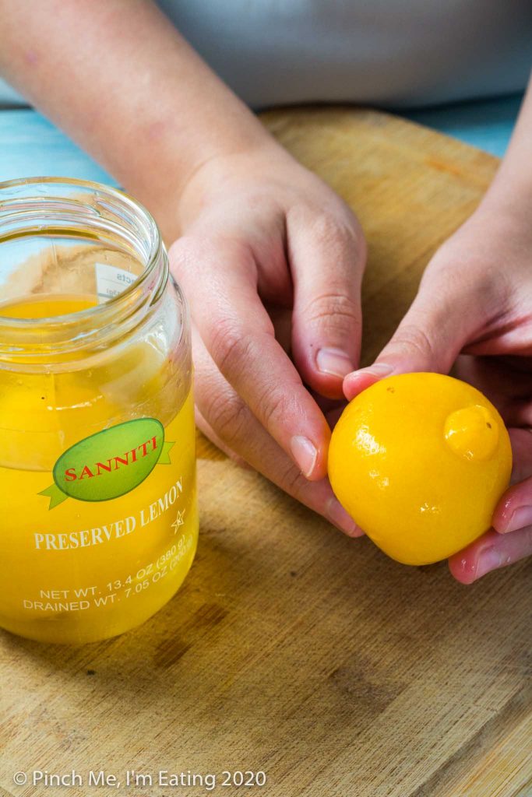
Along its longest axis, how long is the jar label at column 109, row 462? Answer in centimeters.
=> 3.8
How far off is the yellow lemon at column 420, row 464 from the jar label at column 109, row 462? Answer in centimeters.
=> 8.6
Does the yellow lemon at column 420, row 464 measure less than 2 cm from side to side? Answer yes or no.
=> no
